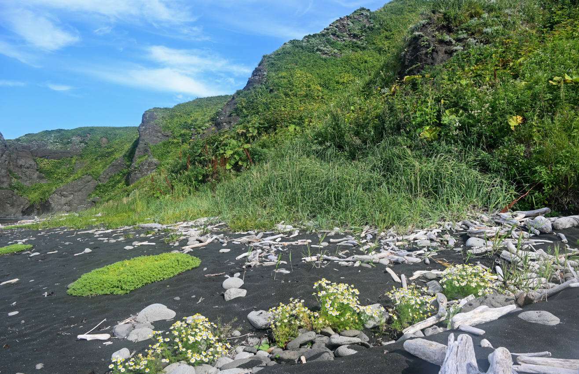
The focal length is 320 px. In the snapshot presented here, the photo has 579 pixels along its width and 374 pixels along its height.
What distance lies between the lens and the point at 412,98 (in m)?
8.35

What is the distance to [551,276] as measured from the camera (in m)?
3.74

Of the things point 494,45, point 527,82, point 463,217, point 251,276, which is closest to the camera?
point 251,276

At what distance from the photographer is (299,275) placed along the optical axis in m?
4.48

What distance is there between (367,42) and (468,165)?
60.4 feet

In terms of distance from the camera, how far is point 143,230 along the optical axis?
350 inches

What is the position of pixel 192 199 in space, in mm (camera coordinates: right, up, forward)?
(-3302, -444, 10914)

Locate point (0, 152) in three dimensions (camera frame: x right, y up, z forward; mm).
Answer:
(-26550, 3175, 29344)

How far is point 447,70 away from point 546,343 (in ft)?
32.7

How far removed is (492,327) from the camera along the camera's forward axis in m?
2.76

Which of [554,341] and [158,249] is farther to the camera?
[158,249]

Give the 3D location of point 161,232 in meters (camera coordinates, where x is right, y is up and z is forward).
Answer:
(-3.32, -1.17, 8.28)

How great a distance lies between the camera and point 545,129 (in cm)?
620

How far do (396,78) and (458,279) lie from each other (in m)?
10.7

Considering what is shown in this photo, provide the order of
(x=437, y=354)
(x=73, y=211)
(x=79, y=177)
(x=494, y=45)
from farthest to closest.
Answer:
(x=79, y=177)
(x=73, y=211)
(x=494, y=45)
(x=437, y=354)

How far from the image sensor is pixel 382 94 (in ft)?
37.8

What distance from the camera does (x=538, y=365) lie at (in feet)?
6.43

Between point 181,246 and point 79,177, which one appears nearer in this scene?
point 181,246

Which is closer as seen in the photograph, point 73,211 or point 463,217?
point 463,217

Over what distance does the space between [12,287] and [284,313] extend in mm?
4985

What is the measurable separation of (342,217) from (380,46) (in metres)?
18.5

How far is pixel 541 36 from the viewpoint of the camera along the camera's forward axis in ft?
34.2

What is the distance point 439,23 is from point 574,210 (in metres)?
9.67
